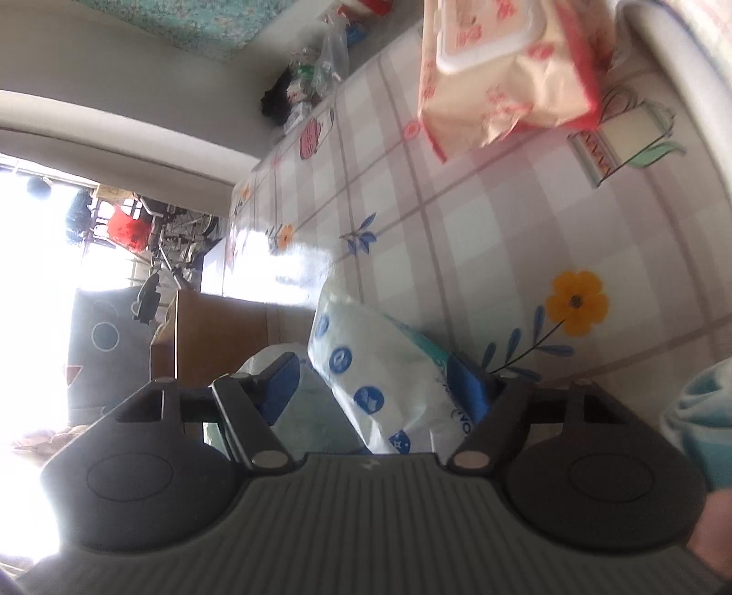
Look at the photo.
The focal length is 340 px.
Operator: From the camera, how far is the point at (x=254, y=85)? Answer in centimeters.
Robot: Approximately 161.9 cm
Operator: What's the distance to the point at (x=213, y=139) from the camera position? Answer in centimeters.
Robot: Approximately 140.8 cm
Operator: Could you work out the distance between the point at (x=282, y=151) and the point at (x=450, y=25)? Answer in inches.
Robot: Approximately 14.2 in
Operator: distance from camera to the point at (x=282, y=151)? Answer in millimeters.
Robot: Approximately 486 mm
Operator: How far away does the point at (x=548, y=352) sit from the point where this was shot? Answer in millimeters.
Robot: Approximately 168 mm
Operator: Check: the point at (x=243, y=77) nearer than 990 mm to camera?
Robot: Nope
